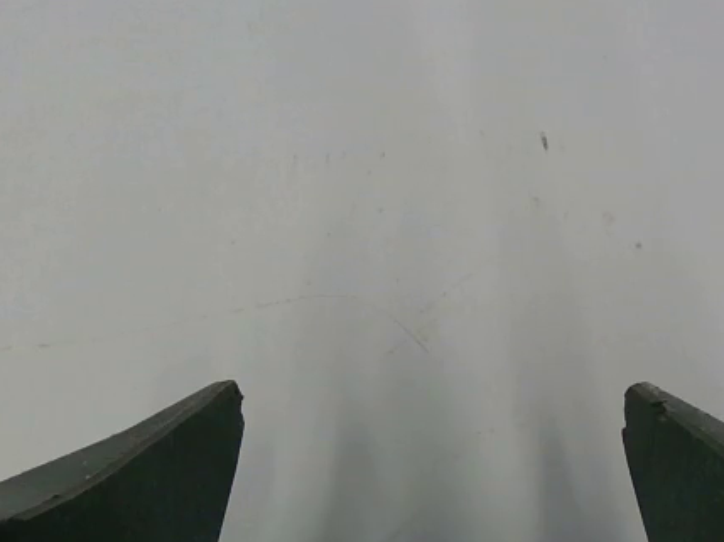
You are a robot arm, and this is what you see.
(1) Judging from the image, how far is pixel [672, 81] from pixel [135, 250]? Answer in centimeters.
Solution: Approximately 23.8 centimeters.
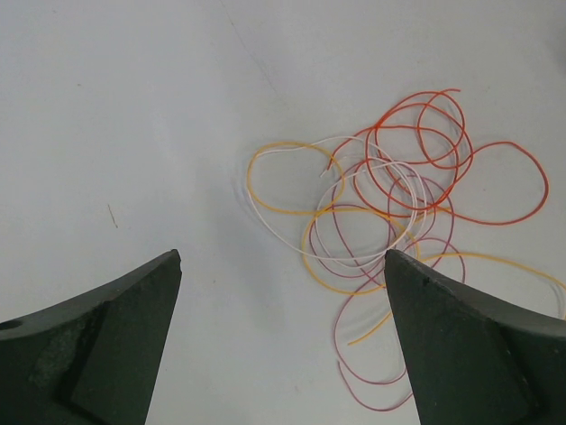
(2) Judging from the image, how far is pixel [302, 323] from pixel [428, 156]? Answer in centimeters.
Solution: Approximately 19.2 centimeters.
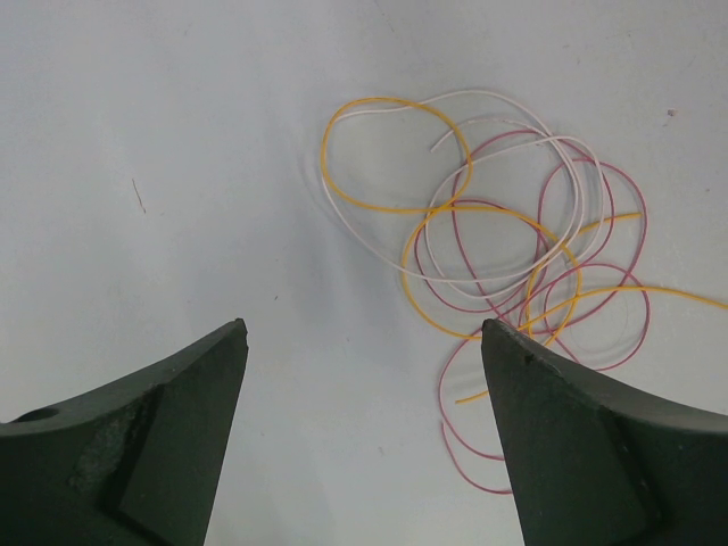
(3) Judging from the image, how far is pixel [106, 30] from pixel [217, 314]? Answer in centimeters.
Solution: Approximately 21.0 centimeters.
